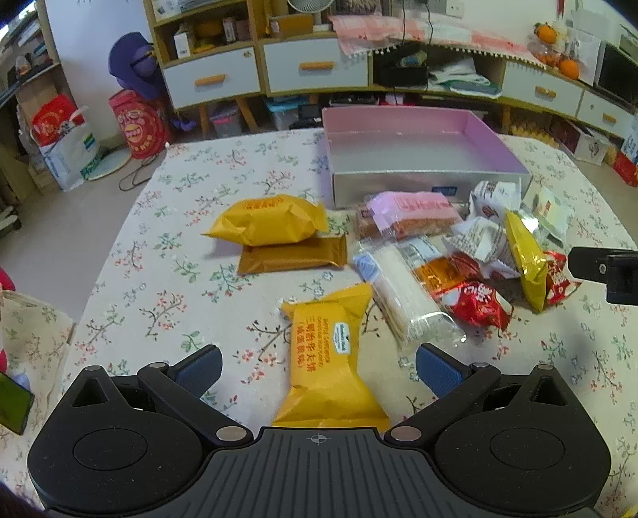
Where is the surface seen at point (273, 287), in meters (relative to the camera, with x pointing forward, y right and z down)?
(0.271, -0.043, 0.011)

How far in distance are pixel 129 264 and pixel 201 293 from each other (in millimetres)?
122

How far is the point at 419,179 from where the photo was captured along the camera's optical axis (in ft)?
0.959

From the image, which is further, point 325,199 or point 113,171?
point 113,171

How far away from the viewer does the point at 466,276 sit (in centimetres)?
24.0

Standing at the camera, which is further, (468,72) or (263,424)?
(468,72)

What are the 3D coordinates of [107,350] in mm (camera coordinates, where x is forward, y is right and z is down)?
(237, -213, 75)

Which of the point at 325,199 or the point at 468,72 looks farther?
the point at 468,72

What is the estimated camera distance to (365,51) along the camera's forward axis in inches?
31.74

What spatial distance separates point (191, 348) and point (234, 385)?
54 mm

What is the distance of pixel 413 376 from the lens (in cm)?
20.9

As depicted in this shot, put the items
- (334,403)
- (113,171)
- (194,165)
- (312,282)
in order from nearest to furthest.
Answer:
(334,403) < (312,282) < (194,165) < (113,171)

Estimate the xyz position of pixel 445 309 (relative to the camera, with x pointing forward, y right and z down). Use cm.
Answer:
(23.1, 10.4, 2.8)

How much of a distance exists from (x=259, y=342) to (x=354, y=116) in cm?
35.5

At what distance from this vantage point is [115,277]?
0.294 m

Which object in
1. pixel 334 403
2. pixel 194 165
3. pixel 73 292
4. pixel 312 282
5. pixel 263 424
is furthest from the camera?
pixel 73 292

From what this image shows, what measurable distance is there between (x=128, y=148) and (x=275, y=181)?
1.400m

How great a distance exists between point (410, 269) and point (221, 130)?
1158 mm

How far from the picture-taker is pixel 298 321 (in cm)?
20.6

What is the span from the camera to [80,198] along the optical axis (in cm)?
105.6

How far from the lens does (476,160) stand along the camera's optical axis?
37.8cm

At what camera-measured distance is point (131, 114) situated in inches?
37.86

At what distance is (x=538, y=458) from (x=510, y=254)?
217mm
